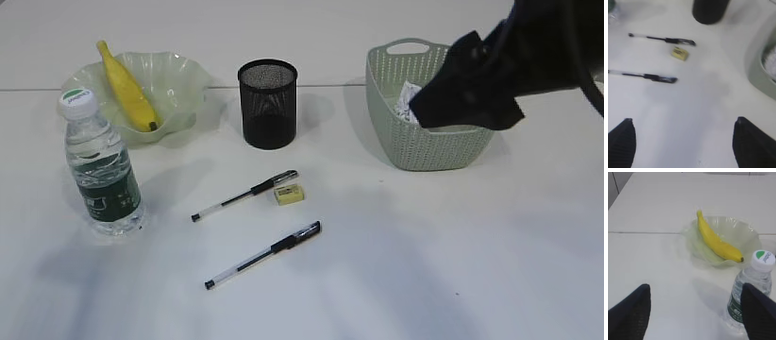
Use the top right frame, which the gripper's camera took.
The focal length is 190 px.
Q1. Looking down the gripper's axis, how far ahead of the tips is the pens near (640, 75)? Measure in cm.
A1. 26.9cm

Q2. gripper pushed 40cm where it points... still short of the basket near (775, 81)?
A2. No

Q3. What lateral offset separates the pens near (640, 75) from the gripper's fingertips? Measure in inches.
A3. Left: 3.4in

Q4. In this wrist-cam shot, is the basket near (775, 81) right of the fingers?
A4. Yes

